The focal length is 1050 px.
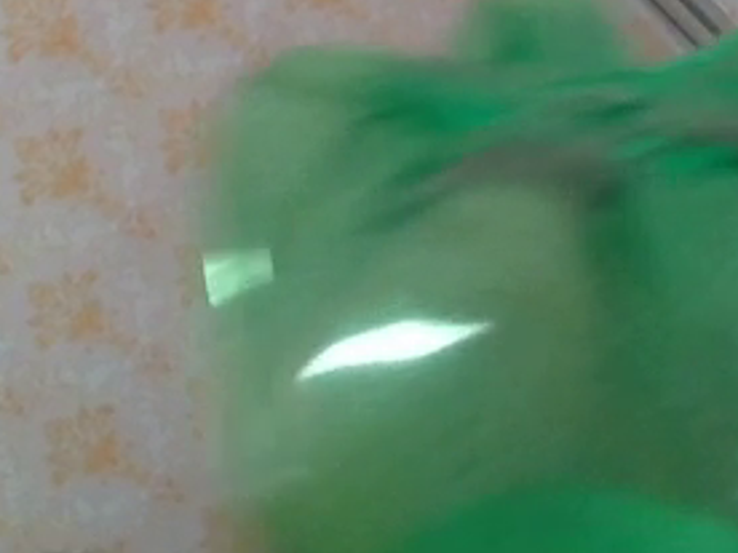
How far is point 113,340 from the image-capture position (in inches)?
28.87

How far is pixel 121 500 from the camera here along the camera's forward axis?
0.747m

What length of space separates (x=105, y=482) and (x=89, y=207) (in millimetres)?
186

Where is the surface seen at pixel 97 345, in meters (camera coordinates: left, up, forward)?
(0.178, -0.045, 0.730)

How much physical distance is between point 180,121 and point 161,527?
28.1 centimetres

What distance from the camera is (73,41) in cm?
70.4

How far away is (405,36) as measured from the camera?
78.3cm

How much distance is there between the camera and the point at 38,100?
0.701 metres

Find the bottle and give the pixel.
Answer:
(613, 452)

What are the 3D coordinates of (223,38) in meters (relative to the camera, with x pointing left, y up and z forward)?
(0.099, 0.165, 0.737)

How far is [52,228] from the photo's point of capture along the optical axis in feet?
2.336

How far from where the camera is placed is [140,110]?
28.48 inches

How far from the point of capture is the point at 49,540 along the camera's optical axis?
28.86 inches
